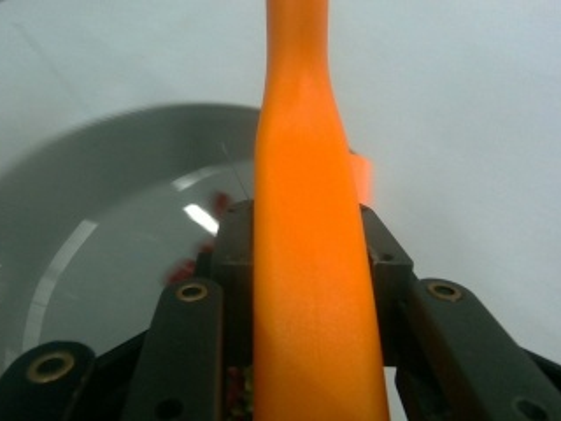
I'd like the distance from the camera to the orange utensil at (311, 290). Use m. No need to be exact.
0.07 m
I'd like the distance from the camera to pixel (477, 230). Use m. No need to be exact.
0.16 m
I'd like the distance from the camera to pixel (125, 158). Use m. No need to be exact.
0.17 m
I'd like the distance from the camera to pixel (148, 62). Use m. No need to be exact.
0.24 m
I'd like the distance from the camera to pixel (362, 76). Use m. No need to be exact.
0.22 m
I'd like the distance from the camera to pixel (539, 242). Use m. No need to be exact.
0.16 m
